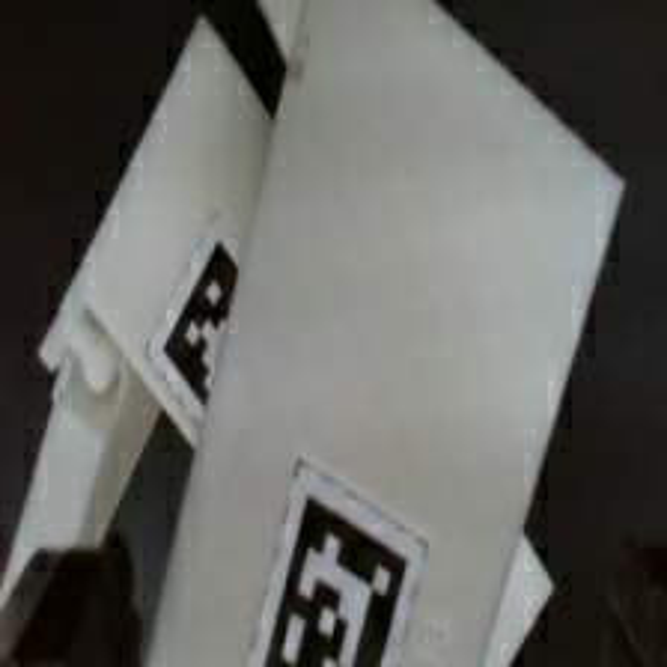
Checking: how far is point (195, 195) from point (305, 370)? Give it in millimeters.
39 mm
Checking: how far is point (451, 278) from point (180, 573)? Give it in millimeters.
62 mm
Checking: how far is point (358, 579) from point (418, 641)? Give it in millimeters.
14 mm
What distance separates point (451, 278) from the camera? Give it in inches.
3.6 in
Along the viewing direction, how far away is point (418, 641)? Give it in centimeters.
9.4 cm
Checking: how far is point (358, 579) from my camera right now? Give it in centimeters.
9.3 cm
